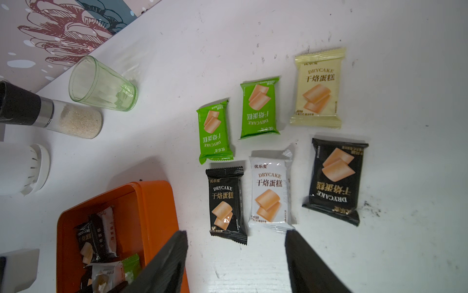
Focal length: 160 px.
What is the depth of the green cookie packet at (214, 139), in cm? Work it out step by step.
Physical span: about 7.6 cm
Edges: (211, 105), (216, 160)
Span in the image = sqrt((216 - 211)^2 + (160 - 105)^2) = 55 px
Depth = focal length * physical span / span in the image = 160 * 7.6 / 55 = 22.1 cm
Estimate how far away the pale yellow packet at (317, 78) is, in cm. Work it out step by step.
Physical span: about 8.3 cm
Edges: (315, 125), (319, 52)
Span in the image = sqrt((319 - 315)^2 + (125 - 52)^2) = 73 px
Depth = focal length * physical span / span in the image = 160 * 8.3 / 73 = 18.2 cm
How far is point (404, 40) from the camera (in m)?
0.181
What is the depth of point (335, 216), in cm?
17.2
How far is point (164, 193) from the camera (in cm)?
24.7
